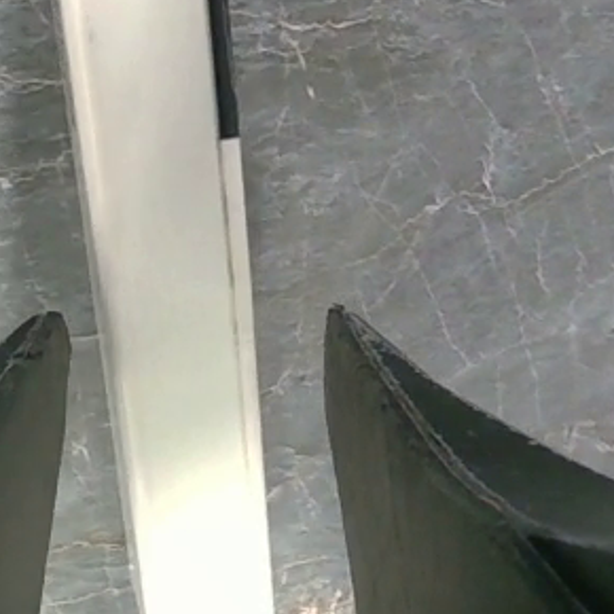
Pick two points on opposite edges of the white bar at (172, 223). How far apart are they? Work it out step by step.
Actual size: about 2.5 cm
Opposite edges: (86, 232), (244, 216)
Size in the image = sqrt((244 - 86)^2 + (232 - 216)^2) = 159 px
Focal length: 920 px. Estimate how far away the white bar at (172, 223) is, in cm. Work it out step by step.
Depth = focal length * actual size / size in the image = 920 * 2.5 / 159 = 14.5 cm
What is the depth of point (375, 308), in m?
0.20
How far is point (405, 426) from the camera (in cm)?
9.4
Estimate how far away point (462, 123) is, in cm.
18.7
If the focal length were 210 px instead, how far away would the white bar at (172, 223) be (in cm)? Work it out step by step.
Depth = focal length * actual size / size in the image = 210 * 2.5 / 159 = 3.3 cm
